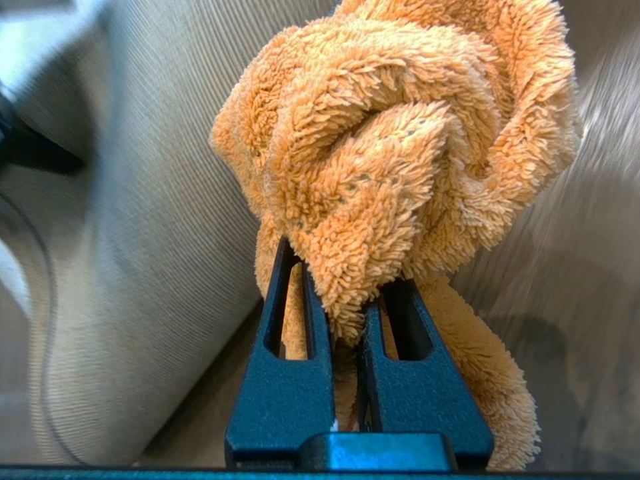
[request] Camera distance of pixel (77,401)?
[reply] 28.7 centimeters
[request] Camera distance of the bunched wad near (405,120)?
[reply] 9.0 centimeters
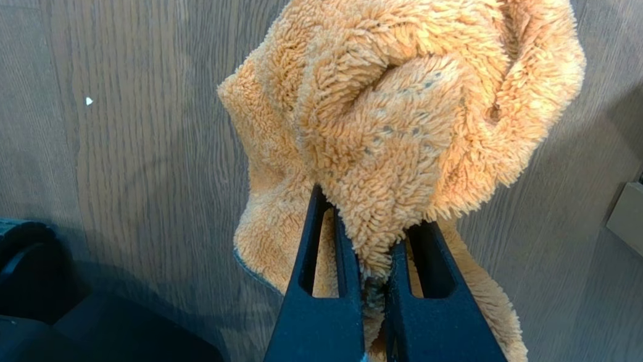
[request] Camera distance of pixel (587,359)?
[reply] 50.4 centimeters
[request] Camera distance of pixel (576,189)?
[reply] 40.2 centimeters
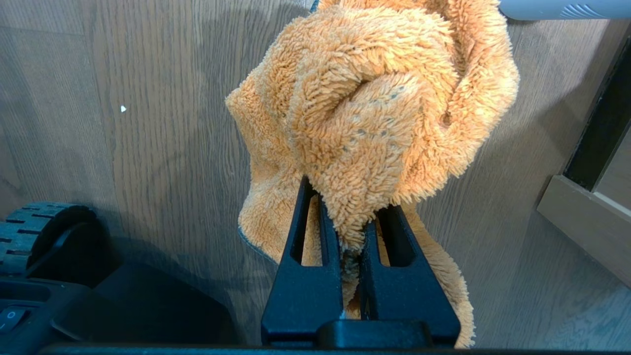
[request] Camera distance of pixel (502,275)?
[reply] 48.3 centimeters
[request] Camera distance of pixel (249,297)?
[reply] 52.9 centimeters
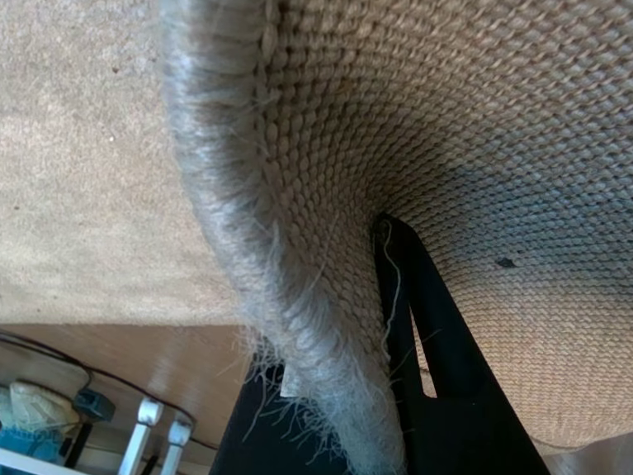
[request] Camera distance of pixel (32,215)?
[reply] 40.8 centimeters
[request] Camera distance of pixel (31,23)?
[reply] 23.9 centimeters
